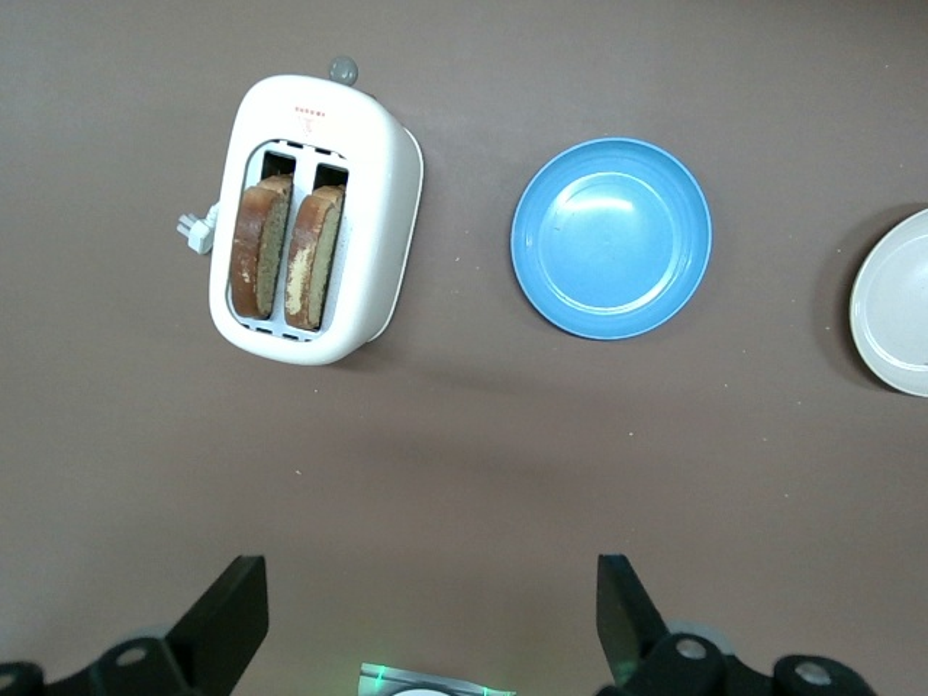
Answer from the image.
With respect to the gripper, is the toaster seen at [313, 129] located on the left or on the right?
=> left
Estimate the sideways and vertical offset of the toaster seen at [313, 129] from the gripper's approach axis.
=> left 10.6 centimeters, up 20.7 centimeters
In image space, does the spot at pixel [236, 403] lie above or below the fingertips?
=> above
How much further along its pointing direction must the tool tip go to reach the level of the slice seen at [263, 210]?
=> about 24.1 centimeters
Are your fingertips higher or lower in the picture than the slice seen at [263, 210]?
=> lower
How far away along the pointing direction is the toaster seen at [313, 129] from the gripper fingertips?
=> about 27.3 centimeters
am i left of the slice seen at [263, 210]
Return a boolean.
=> false
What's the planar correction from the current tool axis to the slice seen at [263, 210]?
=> left 13.4 centimeters, up 14.2 centimeters
